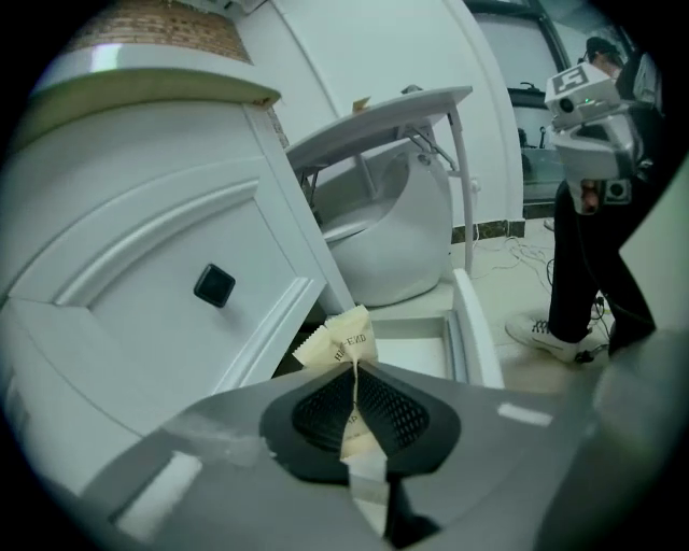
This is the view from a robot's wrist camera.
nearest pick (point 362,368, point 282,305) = point 362,368
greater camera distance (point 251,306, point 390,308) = point 390,308
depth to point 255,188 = 16.7 cm
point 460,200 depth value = 77.7 cm
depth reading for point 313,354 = 11.9 cm
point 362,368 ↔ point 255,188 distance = 21.8 cm
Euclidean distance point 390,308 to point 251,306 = 65.6 cm
